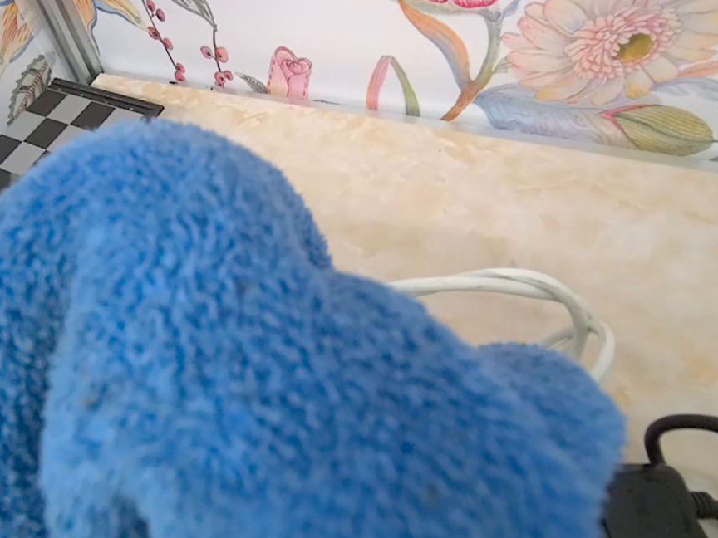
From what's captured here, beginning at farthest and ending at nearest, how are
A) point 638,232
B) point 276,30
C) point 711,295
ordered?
point 276,30, point 638,232, point 711,295

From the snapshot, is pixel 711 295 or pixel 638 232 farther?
pixel 638 232

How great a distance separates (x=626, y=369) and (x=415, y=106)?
275mm

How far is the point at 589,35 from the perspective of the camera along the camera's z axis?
0.455 m

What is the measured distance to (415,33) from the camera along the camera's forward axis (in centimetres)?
48.9

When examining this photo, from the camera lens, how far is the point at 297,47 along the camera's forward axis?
52.8 cm

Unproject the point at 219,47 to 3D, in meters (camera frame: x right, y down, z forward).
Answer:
(-0.144, -0.208, 0.554)

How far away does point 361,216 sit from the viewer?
46.1 cm

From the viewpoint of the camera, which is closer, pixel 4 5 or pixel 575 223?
pixel 575 223

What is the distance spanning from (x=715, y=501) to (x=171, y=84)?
0.573 metres

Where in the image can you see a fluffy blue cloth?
(263, 423)

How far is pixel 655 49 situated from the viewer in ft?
1.475

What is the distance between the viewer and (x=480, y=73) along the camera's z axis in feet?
1.643

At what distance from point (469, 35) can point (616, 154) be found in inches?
5.50

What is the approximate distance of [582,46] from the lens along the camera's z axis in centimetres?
46.1

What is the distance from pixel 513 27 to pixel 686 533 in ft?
1.080

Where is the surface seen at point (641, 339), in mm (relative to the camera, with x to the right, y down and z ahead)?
(165, 42, 395)

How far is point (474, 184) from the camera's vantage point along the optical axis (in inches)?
18.64
